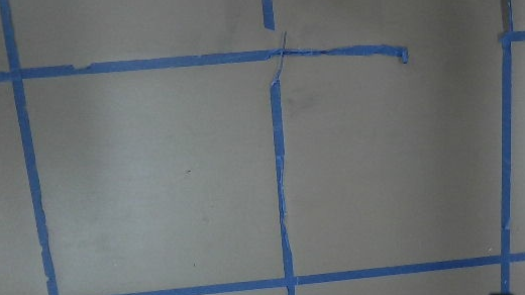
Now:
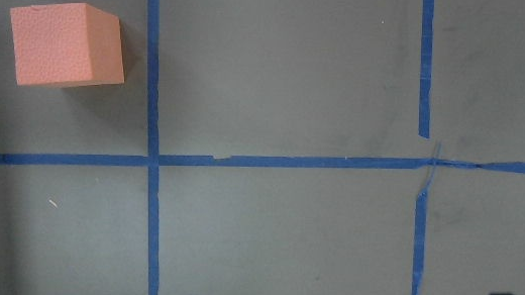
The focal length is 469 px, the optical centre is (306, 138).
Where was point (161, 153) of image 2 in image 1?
[22, 66]
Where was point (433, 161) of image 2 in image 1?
[281, 51]
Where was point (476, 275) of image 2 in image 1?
[332, 152]
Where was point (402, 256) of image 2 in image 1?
[263, 142]
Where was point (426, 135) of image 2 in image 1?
[272, 27]
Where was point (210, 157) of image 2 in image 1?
[71, 66]
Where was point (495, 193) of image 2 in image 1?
[340, 76]
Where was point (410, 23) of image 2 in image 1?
out of view
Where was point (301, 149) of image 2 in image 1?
[156, 51]
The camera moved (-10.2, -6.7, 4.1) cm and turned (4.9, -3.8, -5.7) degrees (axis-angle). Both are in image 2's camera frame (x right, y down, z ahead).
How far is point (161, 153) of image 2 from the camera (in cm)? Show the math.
Match in image 1: (22, 66)
Lens distortion: small
Without the rotation = (22, 66) rotated by (-4.9, 3.8, 5.7) degrees = (72, 83)
Shift in x = 72 - 161 = -89 px
Pixels from centre = 72 - 306 = -234 px
Depth = (focal length × move right - pixels from centre × move ahead) / shift = (469 × (-10.2) - (-234) × 4.1) / (-89) = (-4783.8 - (-959.4)) / (-89) = -3824.4 / (-89) = 43.0 cm
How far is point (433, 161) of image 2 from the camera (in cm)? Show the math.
Match in image 1: (281, 51)
Lens distortion: small
Without the rotation = (281, 51) rotated by (-4.9, 3.8, 5.7) degrees = (319, 91)
Shift in x = 319 - 433 = -114 px
Pixels from centre = 319 - 306 = 13 px
Depth = (focal length × move right - pixels from centre × move ahead) / shift = (469 × (-10.2) - 13 × 4.1) / (-114) = (-4783.8 - 53.3) / (-114) = -4837.1 / (-114) = 42.4 cm
